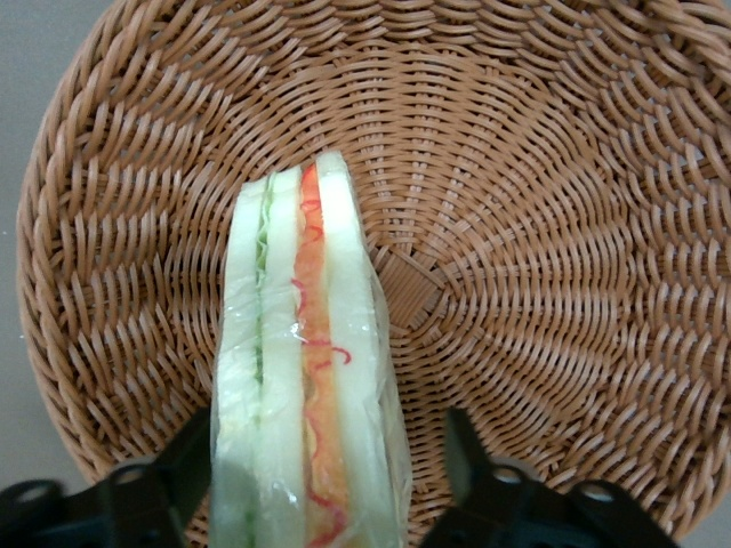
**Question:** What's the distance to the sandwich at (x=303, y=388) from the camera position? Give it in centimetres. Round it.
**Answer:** Depth: 13 centimetres.

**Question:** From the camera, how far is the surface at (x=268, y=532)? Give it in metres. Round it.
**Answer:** About 0.11 metres.

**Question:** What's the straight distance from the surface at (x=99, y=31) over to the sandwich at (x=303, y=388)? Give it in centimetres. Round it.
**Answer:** It comes to 14 centimetres.

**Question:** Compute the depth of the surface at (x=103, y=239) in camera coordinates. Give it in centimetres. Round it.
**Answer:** Roughly 18 centimetres.

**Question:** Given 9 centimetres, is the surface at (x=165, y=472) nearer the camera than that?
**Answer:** no

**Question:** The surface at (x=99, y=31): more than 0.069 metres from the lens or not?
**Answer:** yes

